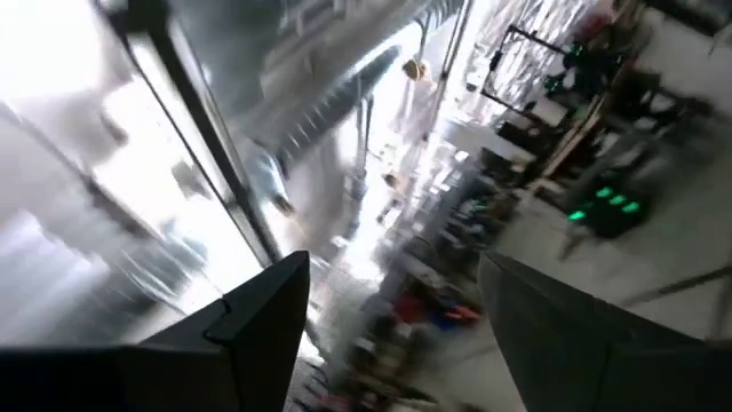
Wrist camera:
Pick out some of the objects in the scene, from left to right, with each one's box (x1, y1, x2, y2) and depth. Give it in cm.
- black metal frame: [100, 0, 281, 266], 128.9 cm
- silver metal duct: [172, 0, 463, 163], 286.0 cm
- red object: [395, 294, 424, 324], 563.0 cm
- black device with green lights: [543, 42, 627, 101], 319.2 cm
- black device with green lights: [567, 181, 650, 238], 328.5 cm
- red object: [574, 14, 612, 42], 354.7 cm

